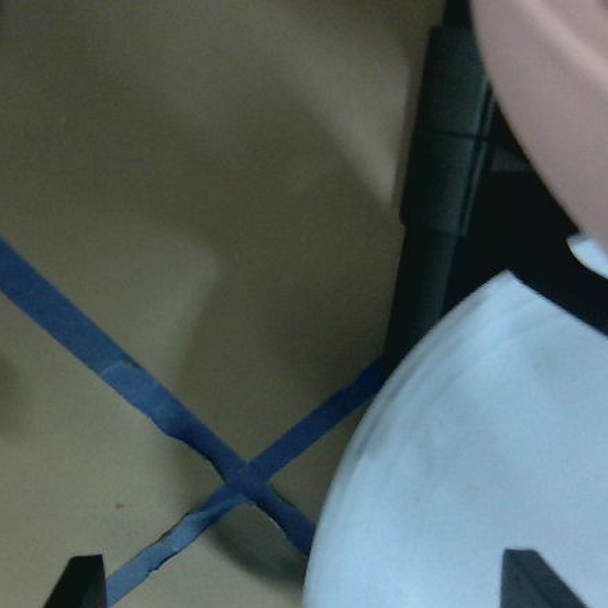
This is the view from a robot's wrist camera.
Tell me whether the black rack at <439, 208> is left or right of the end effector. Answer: Right
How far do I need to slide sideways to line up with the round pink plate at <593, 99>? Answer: Right 2.7 cm
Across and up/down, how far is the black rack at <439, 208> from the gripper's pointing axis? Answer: Right 3.5 cm and up 8.9 cm
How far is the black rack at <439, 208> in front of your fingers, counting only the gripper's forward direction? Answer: 0.7 cm
